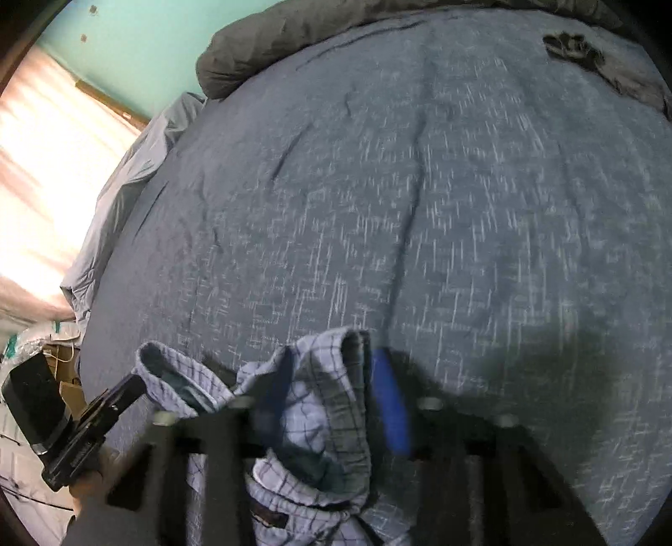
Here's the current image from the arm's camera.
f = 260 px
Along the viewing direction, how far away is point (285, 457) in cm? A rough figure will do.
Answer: 11 cm
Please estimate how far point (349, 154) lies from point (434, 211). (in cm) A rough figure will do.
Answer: 10 cm
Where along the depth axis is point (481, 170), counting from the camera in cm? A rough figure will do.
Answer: 14 cm
